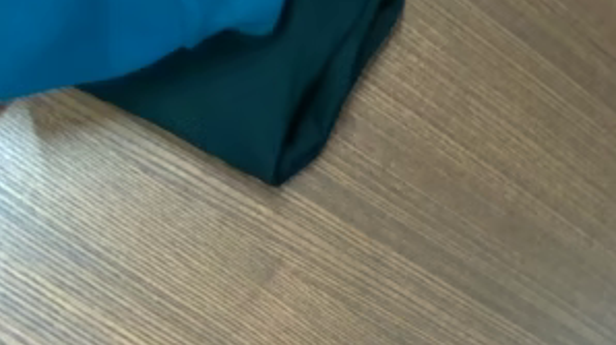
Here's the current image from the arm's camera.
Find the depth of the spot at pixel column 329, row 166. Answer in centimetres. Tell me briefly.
32.8 centimetres.

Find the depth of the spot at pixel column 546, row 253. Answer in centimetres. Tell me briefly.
35.4 centimetres.

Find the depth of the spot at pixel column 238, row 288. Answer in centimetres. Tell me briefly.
30.6 centimetres.

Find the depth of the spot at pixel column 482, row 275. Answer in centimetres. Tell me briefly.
34.1 centimetres.

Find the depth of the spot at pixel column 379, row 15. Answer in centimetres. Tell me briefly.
31.9 centimetres.

